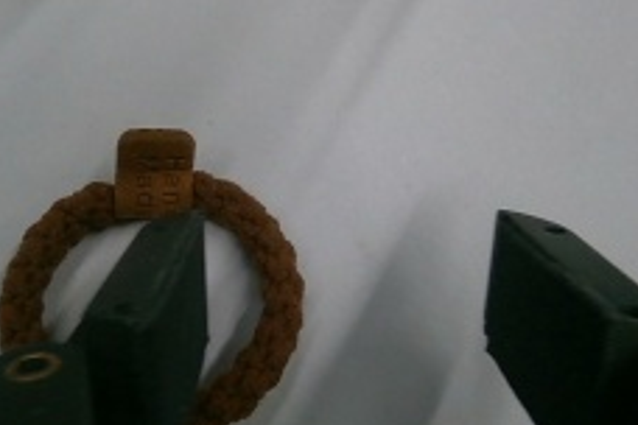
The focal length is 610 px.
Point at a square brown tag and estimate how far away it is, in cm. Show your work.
Location: (155, 171)
Opposite edges: (116, 174), (194, 174)
Size in pixels = 194 - 116 = 78 px
Physical size ≈ 1.5 cm
Distance from the camera = focal length * physical size / size in pixels = 610 * 1.5 / 78 = 11.7 cm
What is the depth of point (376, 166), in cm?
13.4
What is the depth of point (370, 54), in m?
0.142
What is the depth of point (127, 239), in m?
0.122
